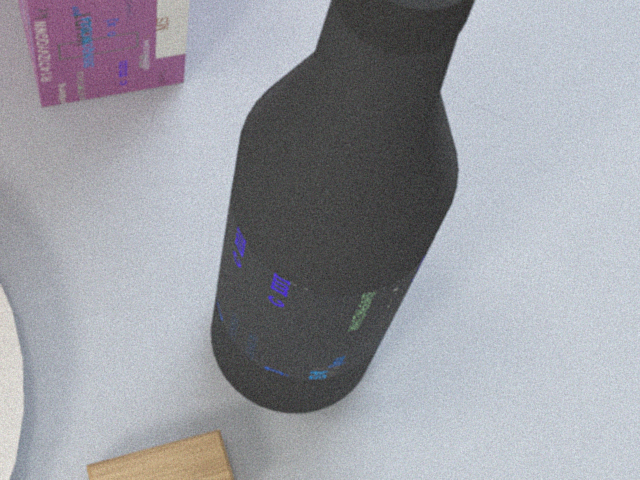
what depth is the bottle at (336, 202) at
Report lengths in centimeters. 31.9 cm
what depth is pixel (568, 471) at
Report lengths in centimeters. 46.3 cm
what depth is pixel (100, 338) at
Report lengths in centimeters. 46.1 cm
